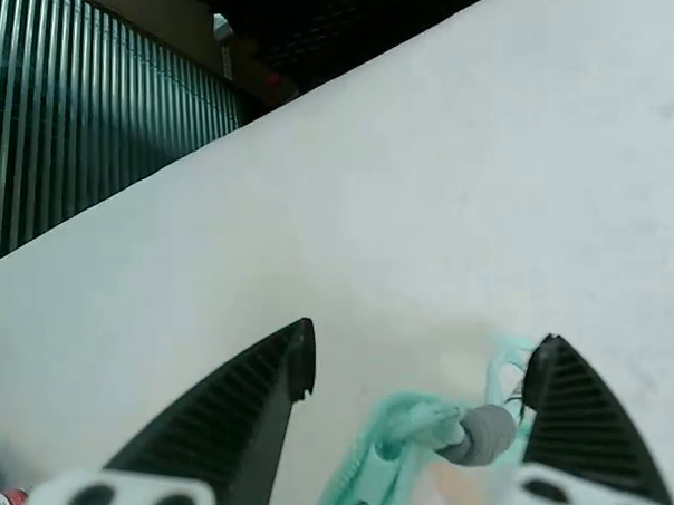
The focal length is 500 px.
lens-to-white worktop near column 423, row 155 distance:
14.4 inches
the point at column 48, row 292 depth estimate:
22.4 inches
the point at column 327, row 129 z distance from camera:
16.4 inches
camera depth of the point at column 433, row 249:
13.7 inches
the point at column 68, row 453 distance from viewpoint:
19.6 inches
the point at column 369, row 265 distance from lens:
14.6 inches
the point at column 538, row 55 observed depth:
13.3 inches
